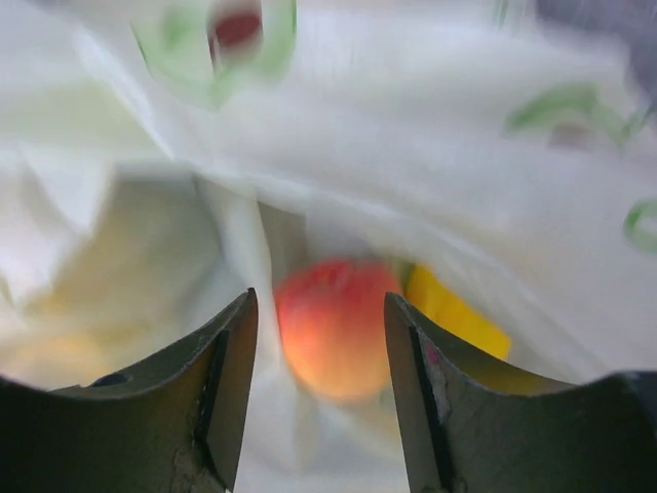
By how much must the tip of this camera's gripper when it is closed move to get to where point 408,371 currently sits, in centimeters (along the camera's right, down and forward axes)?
(2.4, 1.3, -3.9)

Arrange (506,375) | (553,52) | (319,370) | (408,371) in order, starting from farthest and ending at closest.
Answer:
(553,52) → (319,370) → (408,371) → (506,375)

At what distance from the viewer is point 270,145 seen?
24.6 cm

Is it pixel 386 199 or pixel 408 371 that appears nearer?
pixel 408 371

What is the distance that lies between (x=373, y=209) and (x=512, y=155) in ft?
0.28

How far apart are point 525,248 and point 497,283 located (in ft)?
0.09

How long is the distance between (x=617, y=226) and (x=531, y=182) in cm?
5.5

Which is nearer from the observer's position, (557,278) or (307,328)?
(307,328)

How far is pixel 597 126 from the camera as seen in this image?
0.22 m

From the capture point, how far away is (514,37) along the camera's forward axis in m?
0.22

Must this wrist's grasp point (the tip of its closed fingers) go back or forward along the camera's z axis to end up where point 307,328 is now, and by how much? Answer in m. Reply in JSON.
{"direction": "forward", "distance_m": 0.048}

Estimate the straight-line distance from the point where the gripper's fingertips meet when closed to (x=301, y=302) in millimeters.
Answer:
56

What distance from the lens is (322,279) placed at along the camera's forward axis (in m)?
0.21

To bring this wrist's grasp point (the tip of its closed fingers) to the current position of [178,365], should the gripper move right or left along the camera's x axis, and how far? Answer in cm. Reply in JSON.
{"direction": "left", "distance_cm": 2.9}

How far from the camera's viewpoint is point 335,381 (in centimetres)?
19.5

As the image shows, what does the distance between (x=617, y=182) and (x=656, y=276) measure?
0.188ft

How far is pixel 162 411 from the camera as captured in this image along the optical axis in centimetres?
6.4

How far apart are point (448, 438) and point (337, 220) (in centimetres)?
18.6

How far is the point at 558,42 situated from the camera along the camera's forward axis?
8.40 inches

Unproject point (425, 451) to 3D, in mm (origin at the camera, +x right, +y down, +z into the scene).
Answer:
(23, 47, 93)

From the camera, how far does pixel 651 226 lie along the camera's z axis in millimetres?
221

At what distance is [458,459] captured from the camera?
70mm

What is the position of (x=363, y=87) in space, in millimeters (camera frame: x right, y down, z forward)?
(22, -94, 237)

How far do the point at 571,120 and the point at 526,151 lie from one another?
0.095ft

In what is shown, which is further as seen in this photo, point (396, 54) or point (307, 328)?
point (396, 54)

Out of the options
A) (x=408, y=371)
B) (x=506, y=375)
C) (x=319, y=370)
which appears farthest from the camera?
(x=319, y=370)

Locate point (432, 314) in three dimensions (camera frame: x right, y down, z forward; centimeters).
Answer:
(5.3, 3.4, 20.2)
